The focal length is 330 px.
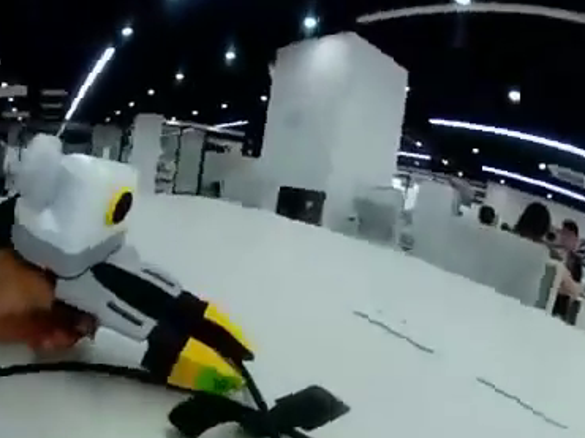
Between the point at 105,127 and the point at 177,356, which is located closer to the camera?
the point at 177,356

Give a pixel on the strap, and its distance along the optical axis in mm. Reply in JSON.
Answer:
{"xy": [309, 407], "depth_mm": 195}

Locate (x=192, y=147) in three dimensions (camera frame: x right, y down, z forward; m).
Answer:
(-2.023, -1.540, 6.589)

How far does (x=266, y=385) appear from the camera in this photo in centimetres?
21.6

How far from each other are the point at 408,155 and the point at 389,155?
9.083ft

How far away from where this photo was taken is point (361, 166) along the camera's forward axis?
3127 mm

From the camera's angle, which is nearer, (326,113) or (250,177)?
(326,113)

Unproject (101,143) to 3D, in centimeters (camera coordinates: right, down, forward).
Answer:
(-394.5, -183.0, 615.9)

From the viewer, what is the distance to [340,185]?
2.971m

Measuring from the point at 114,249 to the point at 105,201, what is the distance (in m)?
0.052

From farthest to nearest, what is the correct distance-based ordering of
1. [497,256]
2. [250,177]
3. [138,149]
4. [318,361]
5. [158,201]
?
[138,149] > [250,177] > [158,201] > [497,256] > [318,361]

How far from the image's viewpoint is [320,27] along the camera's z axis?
2.872 meters

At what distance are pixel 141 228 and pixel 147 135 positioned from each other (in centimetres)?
703.3

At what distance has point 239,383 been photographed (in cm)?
18.8

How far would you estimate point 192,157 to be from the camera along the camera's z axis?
661.2 cm

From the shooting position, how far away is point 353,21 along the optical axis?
270.4cm

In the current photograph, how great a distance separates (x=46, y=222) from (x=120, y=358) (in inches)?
4.73

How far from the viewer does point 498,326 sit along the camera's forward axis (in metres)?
0.454
